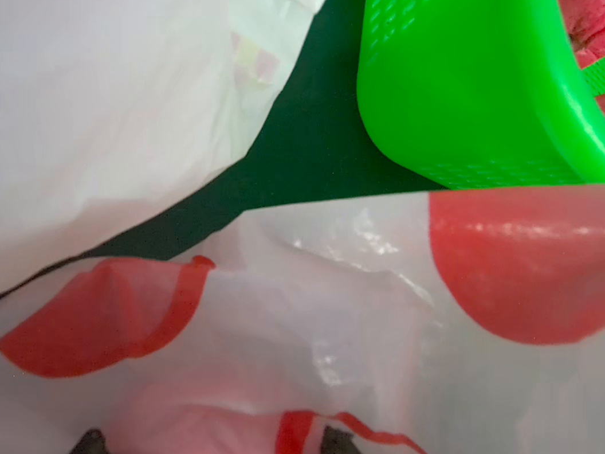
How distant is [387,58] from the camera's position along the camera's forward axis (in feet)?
0.610

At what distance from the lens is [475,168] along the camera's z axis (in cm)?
18.9

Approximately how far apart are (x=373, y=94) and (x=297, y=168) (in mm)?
52

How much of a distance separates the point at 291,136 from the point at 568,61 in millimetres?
92

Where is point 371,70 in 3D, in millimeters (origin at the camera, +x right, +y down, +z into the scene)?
(30, -68, 195)

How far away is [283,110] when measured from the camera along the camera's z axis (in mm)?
176

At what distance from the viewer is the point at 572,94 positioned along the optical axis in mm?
130

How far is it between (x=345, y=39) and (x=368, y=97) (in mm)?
32

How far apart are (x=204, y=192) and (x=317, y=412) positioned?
0.263ft

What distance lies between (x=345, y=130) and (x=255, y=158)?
2.24 inches

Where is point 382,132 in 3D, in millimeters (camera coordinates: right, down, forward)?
(36, -43, 202)

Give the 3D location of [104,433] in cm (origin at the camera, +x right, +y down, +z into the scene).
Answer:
(-5.3, 5.2, 9.3)

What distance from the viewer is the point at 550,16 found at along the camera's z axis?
12.4 cm

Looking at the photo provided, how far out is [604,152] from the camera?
13.9 cm

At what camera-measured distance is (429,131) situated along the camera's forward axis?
184mm

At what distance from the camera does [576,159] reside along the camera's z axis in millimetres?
142

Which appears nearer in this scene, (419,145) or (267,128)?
(267,128)

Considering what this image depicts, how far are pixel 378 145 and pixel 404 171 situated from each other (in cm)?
2.3

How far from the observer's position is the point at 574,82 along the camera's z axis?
0.426 ft
